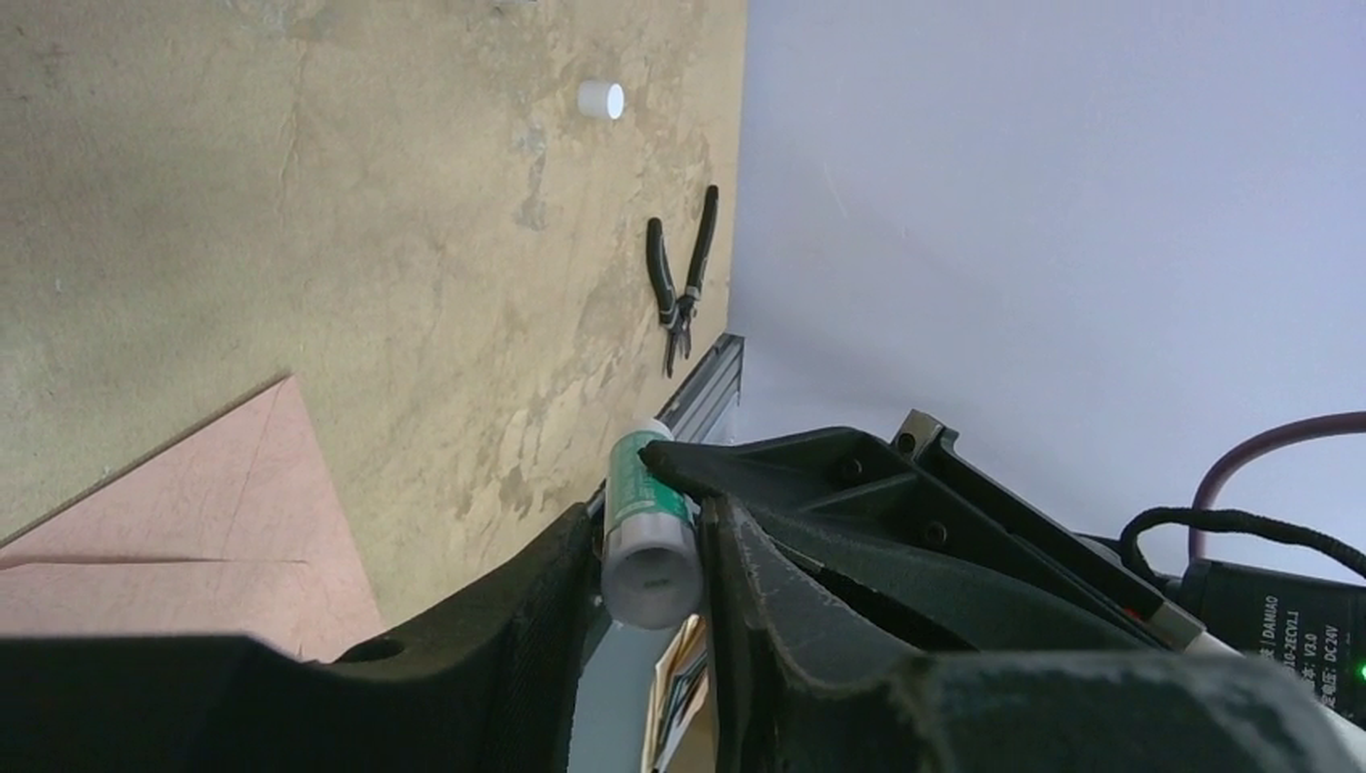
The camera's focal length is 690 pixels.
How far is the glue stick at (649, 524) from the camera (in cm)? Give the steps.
Actual size ≈ 1.6 cm
Opposite edges: (607, 532), (689, 518)
Apparent size = √((689 − 607)² + (532 − 518)²) = 83 px
Distance from the camera = focal length × actual size ÷ apparent size = 690 × 1.6 ÷ 83 = 13.3 cm
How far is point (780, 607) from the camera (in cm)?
8.5
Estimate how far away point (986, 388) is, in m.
0.746
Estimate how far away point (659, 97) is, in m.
0.497
